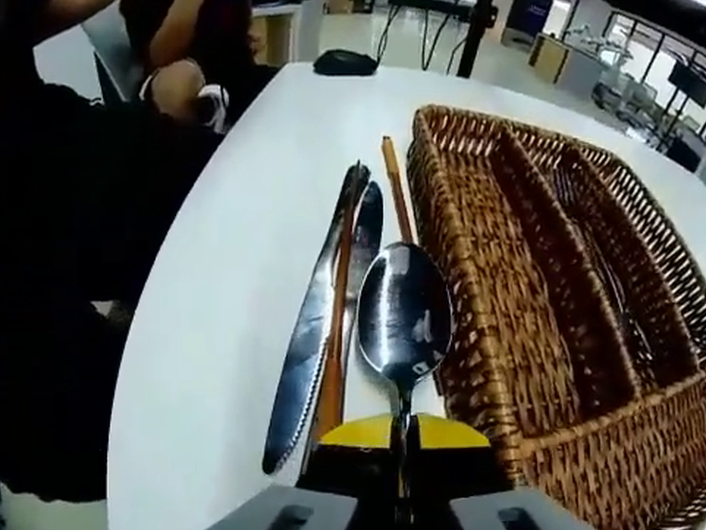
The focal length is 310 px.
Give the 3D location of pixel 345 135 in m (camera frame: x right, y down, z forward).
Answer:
(-0.010, -0.128, 0.289)

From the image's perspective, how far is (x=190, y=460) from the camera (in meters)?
0.116

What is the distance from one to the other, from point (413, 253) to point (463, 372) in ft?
0.197

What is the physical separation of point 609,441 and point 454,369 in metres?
0.116

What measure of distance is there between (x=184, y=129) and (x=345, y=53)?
26.7 cm

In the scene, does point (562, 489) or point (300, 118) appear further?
point (300, 118)

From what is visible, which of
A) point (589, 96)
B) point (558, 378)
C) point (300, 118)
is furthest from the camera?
point (589, 96)

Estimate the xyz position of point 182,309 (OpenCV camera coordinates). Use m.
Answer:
(-0.106, 0.025, 0.168)

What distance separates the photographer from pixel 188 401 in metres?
0.135

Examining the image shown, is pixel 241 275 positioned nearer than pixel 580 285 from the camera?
No

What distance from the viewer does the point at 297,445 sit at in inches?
4.93

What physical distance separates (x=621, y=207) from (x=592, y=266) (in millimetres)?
103

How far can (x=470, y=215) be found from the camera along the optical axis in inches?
8.52

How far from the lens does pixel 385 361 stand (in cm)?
13.0

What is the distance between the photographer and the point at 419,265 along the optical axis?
0.144 metres

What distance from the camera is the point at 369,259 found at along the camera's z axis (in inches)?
7.54

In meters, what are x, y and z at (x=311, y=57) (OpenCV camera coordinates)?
(-0.358, -1.503, 1.887)

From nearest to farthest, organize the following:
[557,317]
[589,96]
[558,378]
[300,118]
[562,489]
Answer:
[562,489] < [558,378] < [557,317] < [300,118] < [589,96]

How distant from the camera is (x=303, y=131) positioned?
0.963ft

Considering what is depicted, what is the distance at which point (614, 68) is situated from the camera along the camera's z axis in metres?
2.842

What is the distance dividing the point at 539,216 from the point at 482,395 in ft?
0.486

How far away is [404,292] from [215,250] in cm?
13.2
